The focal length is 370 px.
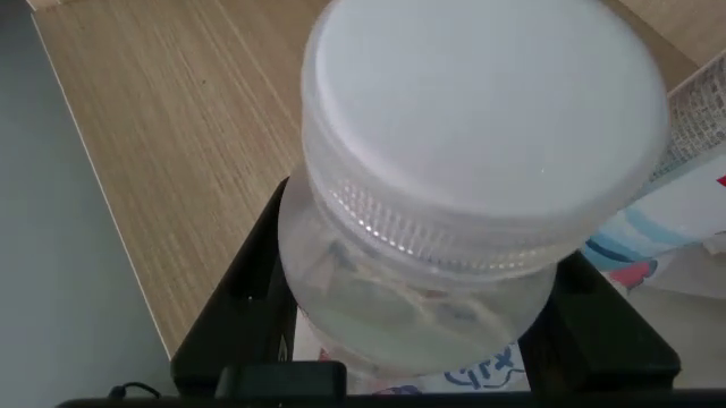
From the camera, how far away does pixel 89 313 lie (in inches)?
6.99

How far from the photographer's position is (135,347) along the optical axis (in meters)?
0.173

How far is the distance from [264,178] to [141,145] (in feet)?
0.248

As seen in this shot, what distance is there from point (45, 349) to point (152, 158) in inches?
4.19

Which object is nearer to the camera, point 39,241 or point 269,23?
point 39,241

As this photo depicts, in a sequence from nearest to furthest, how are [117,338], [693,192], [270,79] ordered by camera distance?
[693,192]
[117,338]
[270,79]

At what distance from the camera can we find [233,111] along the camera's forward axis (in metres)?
0.233

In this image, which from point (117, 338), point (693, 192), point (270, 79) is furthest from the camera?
point (270, 79)

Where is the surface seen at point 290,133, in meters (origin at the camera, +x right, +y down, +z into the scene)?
(-0.043, -0.043, 0.231)

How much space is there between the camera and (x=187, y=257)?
19.3 centimetres

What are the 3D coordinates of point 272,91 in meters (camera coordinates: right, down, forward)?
(-0.057, -0.073, 0.242)

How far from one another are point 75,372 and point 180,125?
0.139 metres

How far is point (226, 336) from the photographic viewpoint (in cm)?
7.3

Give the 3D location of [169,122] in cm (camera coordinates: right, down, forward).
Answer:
(-11.6, -4.8, 22.5)

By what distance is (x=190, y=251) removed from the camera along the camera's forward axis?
19.4cm

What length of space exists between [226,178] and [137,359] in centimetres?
10.0

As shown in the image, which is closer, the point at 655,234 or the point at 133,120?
the point at 655,234

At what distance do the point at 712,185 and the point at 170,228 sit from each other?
9.19 inches

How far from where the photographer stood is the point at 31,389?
163mm

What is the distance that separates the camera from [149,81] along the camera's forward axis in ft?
0.773

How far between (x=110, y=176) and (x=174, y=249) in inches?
2.35

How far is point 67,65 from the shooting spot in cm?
23.5

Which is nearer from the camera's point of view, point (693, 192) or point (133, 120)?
point (693, 192)
